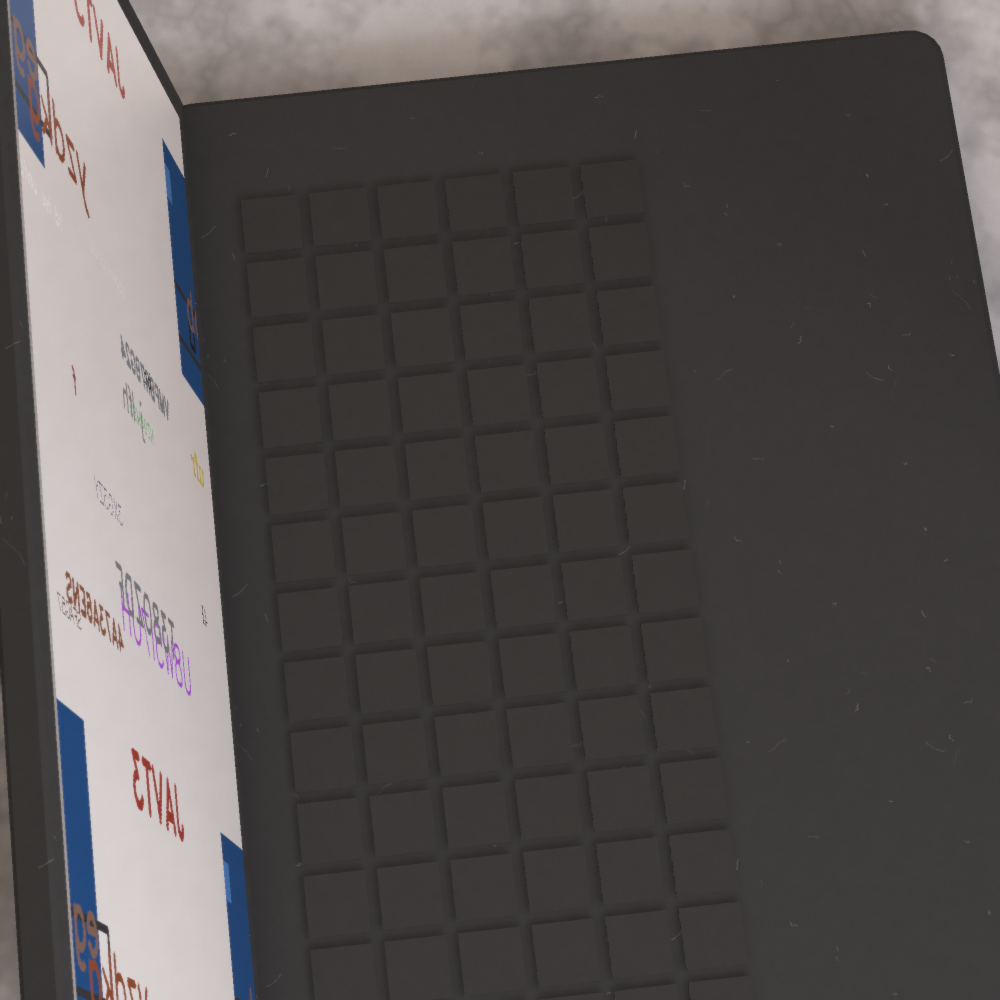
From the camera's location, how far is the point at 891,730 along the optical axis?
0.725 meters

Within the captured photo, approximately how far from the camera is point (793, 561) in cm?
73.8

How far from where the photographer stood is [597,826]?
0.716m

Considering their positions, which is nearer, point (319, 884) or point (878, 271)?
point (319, 884)

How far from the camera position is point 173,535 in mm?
674

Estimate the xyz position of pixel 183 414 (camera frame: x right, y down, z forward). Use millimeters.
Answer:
(-81, -22, 710)

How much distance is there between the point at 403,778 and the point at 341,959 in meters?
0.049

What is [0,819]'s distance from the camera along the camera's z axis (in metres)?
0.729

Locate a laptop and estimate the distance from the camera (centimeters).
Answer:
[497,529], 74.0 centimeters

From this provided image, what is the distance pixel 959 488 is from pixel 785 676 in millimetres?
71

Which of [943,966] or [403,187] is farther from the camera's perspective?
[403,187]

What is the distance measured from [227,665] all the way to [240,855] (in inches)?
2.06

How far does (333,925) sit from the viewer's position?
70.8 cm

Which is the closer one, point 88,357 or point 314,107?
point 88,357

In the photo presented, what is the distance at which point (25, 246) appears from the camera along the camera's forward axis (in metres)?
0.561

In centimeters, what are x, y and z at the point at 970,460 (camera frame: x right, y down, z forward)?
(12.7, -1.1, 74.7)

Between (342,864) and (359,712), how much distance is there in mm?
40

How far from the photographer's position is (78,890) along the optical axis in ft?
1.735
